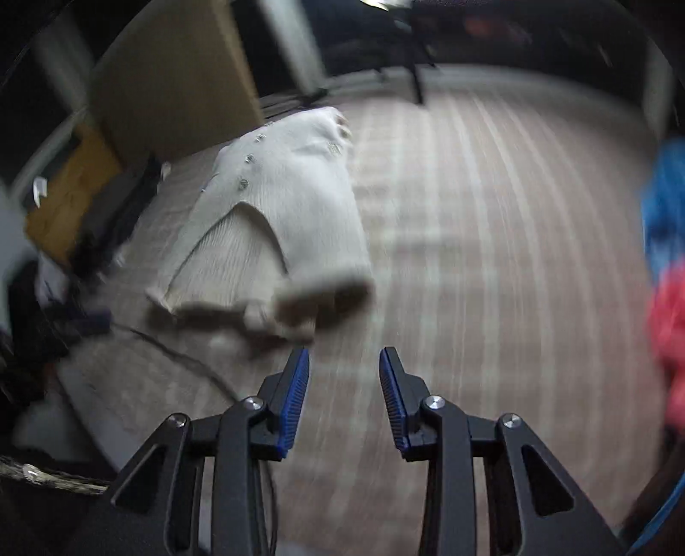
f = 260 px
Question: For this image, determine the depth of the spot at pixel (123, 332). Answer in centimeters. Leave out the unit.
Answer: 20.3

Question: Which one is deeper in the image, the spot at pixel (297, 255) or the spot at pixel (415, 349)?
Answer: spot at pixel (297, 255)

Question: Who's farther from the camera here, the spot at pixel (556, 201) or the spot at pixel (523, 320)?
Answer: spot at pixel (556, 201)

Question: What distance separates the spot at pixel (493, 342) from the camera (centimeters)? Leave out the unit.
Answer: 11.2

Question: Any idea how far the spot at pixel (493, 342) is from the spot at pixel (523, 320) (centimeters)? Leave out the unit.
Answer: 2.2

